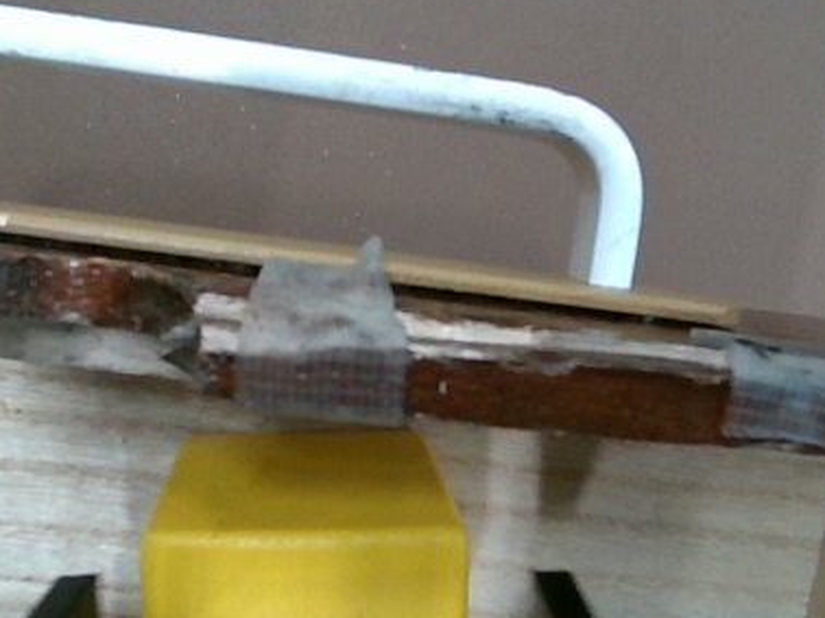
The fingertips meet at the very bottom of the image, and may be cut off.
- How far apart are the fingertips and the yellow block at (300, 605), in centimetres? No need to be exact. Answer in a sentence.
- Right now, the yellow block at (300, 605) is 4 cm from the gripper tips.
